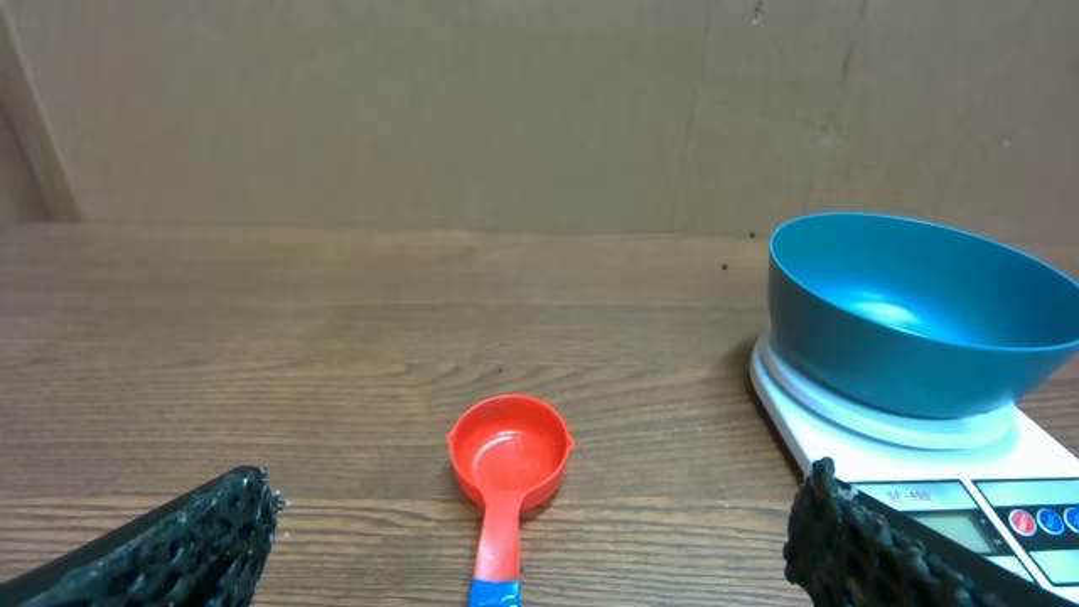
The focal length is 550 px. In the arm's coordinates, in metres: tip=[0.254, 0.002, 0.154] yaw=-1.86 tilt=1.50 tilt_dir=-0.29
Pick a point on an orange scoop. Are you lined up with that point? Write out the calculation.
Orange scoop: pixel (511, 440)
Where the gripper would land if lowered vertically: below the picture
Error right in the picture ≈ -0.011 m
Error up in the picture ≈ 0.171 m
Picture right, in the arm's axes = (cos(yaw), sin(yaw)) = (cos(-1.86), sin(-1.86)) = (-0.285, -0.958)
Picture up, in the arm's axes = (-sin(yaw), cos(yaw)) = (0.958, -0.285)
Move = error right · picture right + error up · picture up = -0.011 · (-0.285, -0.958) + 0.171 · (0.958, -0.285) = (0.167, -0.038) m
New position = tip + move = (0.254, 0.002) + (0.167, -0.038) = (0.421, -0.036) m
Distance to move = √(0.167² + (-0.038)²) = 0.171 m
Lined up (within 0.02 m)? 0.171 ≥ 0.02, so no
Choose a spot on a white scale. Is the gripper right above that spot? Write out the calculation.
White scale: pixel (975, 472)
Where the gripper would land if lowered vertically: below the picture
Error right in the picture ≈ 0.238 m
Error up in the picture ≈ 0.142 m
Picture right, in the arm's axes = (cos(yaw), sin(yaw)) = (cos(-1.86), sin(-1.86)) = (-0.285, -0.958)
Picture up, in the arm's axes = (-sin(yaw), cos(yaw)) = (0.958, -0.285)
Move = error right · picture right + error up · picture up = 0.238 · (-0.285, -0.958) + 0.142 · (0.958, -0.285) = (0.068, -0.268) m
New position = tip + move = (0.254, 0.002) + (0.068, -0.268) = (0.322, -0.266) m
Distance to move = √(0.068² + (-0.268)²) = 0.276 m
Lined up (within 0.02 m)? 0.276 ≥ 0.02, so no
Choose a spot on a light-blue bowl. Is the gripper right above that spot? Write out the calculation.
Light-blue bowl: pixel (928, 317)
Where the gripper would land if lowered vertically: below the picture
Error right in the picture ≈ 0.274 m
Error up in the picture ≈ 0.261 m
Picture right, in the arm's axes = (cos(yaw), sin(yaw)) = (cos(-1.86), sin(-1.86)) = (-0.285, -0.958)
Picture up, in the arm's axes = (-sin(yaw), cos(yaw)) = (0.958, -0.285)
Move = error right · picture right + error up · picture up = 0.274 · (-0.285, -0.958) + 0.261 · (0.958, -0.285) = (0.172, -0.337) m
New position = tip + move = (0.254, 0.002) + (0.172, -0.337) = (0.426, -0.335) m
Distance to move = √(0.172² + (-0.337)²) = 0.378 m
Lined up (within 0.02 m)? 0.378 ≥ 0.02, so no
